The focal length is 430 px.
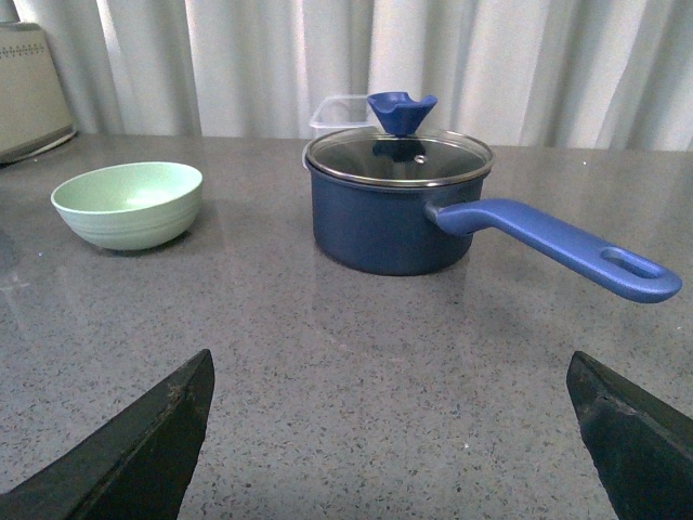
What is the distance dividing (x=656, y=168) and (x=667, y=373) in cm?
50.4

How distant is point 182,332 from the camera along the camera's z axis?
1.048 ft

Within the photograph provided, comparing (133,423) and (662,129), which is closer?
(133,423)

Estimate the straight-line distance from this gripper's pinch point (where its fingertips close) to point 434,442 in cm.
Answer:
16.2

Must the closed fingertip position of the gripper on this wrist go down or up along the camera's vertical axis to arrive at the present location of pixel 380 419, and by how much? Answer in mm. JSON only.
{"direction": "down", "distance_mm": 68}

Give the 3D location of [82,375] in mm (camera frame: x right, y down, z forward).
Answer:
(-174, 73, 282)

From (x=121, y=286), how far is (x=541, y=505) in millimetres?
347

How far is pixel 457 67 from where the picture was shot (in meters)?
0.716

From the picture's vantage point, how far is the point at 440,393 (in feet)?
0.878

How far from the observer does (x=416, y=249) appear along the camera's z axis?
368 millimetres

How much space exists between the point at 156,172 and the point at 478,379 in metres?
0.397

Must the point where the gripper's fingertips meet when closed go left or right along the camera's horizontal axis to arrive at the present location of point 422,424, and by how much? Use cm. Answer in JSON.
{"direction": "right", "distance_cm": 3.6}

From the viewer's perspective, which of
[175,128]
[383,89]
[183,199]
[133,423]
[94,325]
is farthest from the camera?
[175,128]

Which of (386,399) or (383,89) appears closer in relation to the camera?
(386,399)

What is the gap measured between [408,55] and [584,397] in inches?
27.33

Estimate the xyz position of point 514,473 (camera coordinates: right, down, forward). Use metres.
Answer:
(0.087, 0.108, 0.221)

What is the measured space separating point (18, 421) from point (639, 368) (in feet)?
1.283

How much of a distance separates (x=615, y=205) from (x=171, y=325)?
523 mm

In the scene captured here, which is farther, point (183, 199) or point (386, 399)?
point (183, 199)

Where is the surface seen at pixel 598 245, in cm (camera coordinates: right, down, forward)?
(13.7, -1.1, 23.3)

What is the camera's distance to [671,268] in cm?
40.0

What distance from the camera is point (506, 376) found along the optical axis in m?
0.281

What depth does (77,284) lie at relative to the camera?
1.228 ft

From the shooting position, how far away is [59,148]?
29.35 inches

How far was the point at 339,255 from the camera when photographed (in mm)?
398

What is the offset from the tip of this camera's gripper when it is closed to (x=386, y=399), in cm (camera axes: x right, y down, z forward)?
(1.6, 6.0, 16.4)

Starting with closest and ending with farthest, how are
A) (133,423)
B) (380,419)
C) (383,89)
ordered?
(133,423), (380,419), (383,89)
